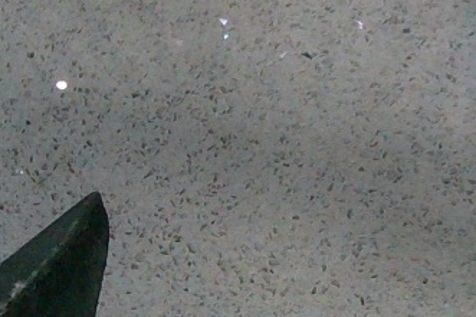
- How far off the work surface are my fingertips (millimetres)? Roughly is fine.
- 134 mm.
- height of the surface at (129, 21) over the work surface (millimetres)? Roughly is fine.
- 0 mm.
